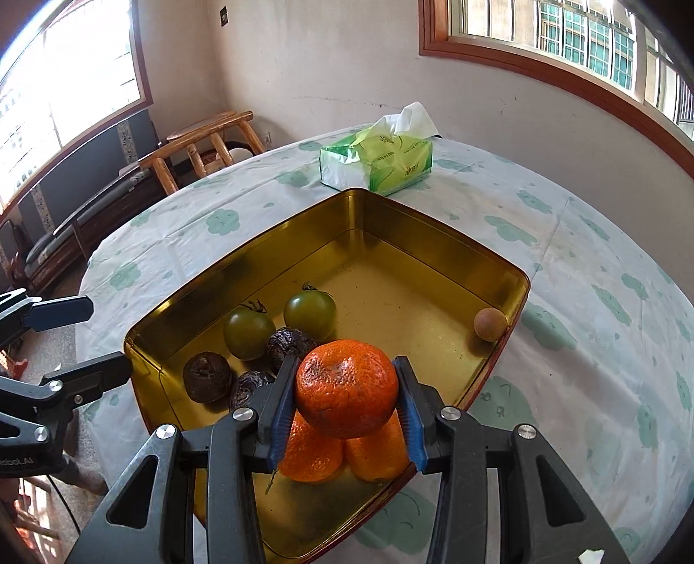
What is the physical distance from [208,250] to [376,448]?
0.258 meters

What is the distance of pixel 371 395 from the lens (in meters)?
0.090

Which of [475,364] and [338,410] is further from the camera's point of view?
[475,364]

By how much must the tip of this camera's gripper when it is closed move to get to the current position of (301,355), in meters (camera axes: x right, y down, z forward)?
(-0.025, -0.003, 0.015)

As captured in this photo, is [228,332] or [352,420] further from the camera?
[228,332]

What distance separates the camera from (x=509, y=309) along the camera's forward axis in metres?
0.175

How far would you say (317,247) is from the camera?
0.248 m

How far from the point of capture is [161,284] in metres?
0.238

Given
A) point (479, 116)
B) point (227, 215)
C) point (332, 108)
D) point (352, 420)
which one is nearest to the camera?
point (352, 420)

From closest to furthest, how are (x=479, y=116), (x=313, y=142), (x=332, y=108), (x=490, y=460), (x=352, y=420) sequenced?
(x=490, y=460) < (x=352, y=420) < (x=313, y=142) < (x=479, y=116) < (x=332, y=108)

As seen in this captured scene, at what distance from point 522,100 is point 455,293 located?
2.600 feet

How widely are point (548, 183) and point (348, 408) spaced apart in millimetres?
527

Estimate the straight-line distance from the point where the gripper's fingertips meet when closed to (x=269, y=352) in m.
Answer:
0.055

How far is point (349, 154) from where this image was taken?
28.5 cm

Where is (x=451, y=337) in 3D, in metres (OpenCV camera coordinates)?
(0.078, 0.031, 0.184)

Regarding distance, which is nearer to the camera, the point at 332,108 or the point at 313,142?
the point at 313,142

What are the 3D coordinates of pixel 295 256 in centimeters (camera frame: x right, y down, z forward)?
(-4.4, -3.4, 23.3)

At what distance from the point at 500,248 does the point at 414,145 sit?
18.0cm

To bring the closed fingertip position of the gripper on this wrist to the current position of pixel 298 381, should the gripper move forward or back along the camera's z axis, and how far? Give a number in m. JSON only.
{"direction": "back", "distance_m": 0.029}

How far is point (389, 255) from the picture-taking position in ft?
0.787

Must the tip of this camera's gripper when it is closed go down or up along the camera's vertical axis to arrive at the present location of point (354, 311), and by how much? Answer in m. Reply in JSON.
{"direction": "up", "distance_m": 0.024}

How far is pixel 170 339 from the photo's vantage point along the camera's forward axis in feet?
0.562

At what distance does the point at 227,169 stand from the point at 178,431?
472 mm

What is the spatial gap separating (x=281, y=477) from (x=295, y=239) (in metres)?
0.181

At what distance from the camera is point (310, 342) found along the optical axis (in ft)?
0.491

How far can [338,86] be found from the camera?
39.30 inches

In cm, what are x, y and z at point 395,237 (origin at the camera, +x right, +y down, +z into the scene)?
(4.6, -5.2, 23.6)
